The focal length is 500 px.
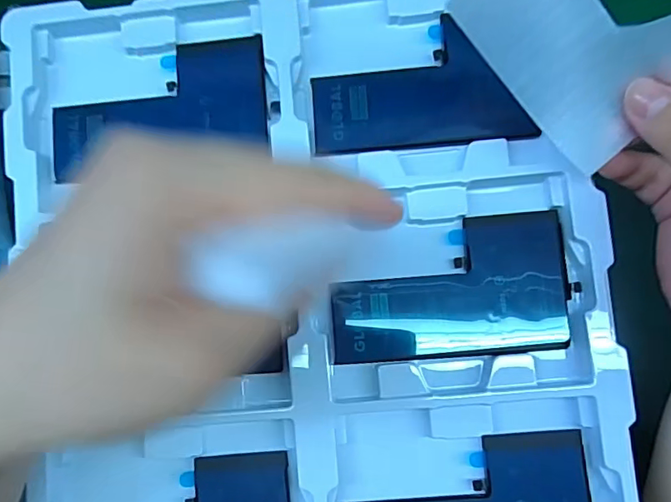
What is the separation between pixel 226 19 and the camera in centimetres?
26.5

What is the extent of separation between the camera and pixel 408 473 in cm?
22.5

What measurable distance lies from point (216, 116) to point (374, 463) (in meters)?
0.187

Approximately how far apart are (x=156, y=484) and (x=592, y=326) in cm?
21.3

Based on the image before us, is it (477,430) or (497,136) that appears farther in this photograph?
(497,136)

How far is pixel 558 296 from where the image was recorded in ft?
0.784

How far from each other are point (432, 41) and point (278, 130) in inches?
3.47

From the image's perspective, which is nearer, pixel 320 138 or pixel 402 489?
pixel 402 489

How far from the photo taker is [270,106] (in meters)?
0.259

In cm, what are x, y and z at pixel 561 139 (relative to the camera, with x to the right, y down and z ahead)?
(9.3, -4.5, 22.4)

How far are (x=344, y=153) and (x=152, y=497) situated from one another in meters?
0.189

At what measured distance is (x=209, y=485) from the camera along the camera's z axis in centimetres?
21.8

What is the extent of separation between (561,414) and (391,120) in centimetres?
16.0

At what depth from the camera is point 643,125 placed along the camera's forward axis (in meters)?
0.211

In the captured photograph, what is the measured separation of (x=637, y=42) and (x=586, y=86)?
2.1 cm

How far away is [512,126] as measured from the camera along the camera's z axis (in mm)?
253

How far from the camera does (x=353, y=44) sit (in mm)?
267

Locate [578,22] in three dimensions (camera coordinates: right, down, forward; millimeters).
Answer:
(90, -84, 208)

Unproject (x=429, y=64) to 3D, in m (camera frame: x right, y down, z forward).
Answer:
(0.045, -0.090, 0.264)

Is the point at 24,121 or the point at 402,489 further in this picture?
the point at 24,121

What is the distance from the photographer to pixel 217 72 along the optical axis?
0.262 meters
